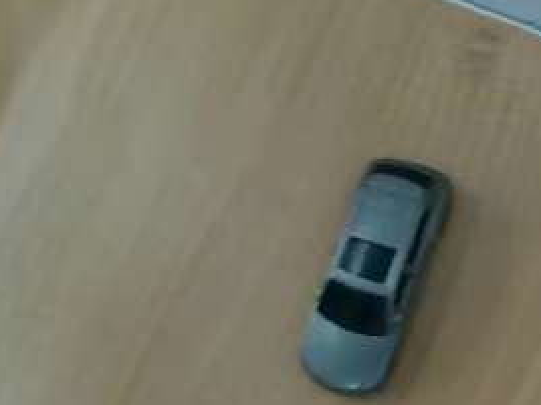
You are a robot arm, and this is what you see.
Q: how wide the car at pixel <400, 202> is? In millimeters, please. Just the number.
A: 24
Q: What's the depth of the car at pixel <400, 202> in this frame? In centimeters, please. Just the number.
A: 20.8
